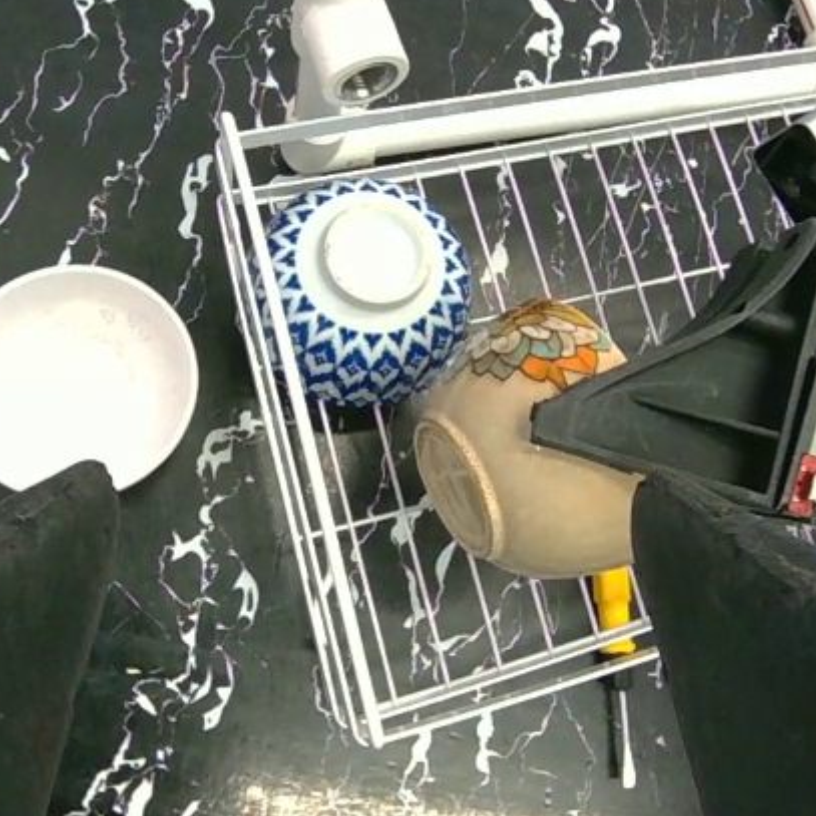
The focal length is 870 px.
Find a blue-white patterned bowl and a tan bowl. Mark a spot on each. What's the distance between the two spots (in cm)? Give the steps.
Blue-white patterned bowl: pixel (367, 255), depth ≈ 38.4 cm
Tan bowl: pixel (534, 506), depth ≈ 30.9 cm
Gap in the image plane ≈ 11.7 cm
Depth gap = 38.4 - 30.9 = 7.5 cm
Distance = √(gap in the image plane² + depth gap²) = √(11.7² + 7.5²) = 13.9 cm
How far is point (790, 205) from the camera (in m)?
0.34
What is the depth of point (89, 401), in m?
0.43
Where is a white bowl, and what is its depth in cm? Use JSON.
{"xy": [73, 371], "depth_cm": 43.3}
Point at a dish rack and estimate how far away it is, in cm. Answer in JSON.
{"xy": [604, 219], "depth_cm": 52.9}
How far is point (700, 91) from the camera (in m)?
0.52
